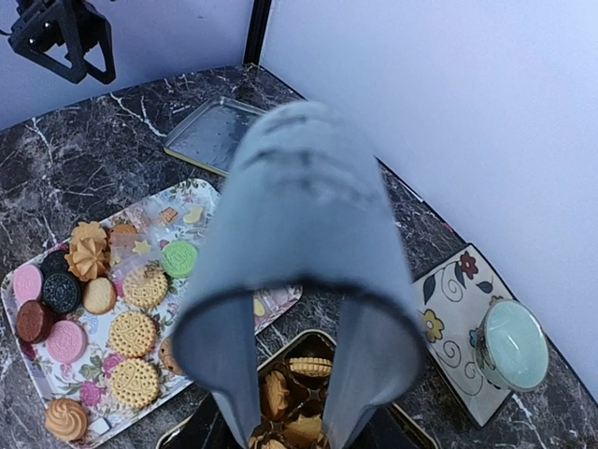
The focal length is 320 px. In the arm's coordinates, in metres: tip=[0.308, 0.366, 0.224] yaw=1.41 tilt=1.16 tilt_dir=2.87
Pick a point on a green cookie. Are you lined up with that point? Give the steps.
Green cookie: pixel (179, 254)
Spot straight below the gripper: (234, 425)
Error right in the picture ≈ -0.077 m
Error up in the picture ≈ 0.172 m
Picture right, in the arm's axes = (cos(yaw), sin(yaw)) = (cos(1.41), sin(1.41)) = (0.160, 0.987)
Picture up, in the arm's axes = (-sin(yaw), cos(yaw)) = (-0.987, 0.160)
Move = error right × picture right + error up × picture up = -0.077 × (0.160, 0.987) + 0.172 × (-0.987, 0.160) = (-0.182, -0.048) m
Target = tip + move = (0.308, 0.366) + (-0.182, -0.048) = (0.126, 0.318) m
Distance to move = √((-0.182)² + (-0.048)²) = 0.188 m
Lined up (within 0.02 m)? 0.188 ≥ 0.02, so no
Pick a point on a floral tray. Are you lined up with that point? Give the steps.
Floral tray: pixel (79, 381)
Spot straight below the gripper: (234, 425)
Error right in the picture ≈ -0.152 m
Error up in the picture ≈ 0.016 m
Picture right, in the arm's axes = (cos(yaw), sin(yaw)) = (cos(1.41), sin(1.41)) = (0.160, 0.987)
Picture up, in the arm's axes = (-sin(yaw), cos(yaw)) = (-0.987, 0.160)
Move = error right × picture right + error up × picture up = -0.152 × (0.160, 0.987) + 0.016 × (-0.987, 0.160) = (-0.040, -0.147) m
Target = tip + move = (0.308, 0.366) + (-0.040, -0.147) = (0.268, 0.219) m
Distance to move = √((-0.040)² + (-0.147)²) = 0.152 m
Lined up (within 0.02 m)? 0.152 ≥ 0.02, so no
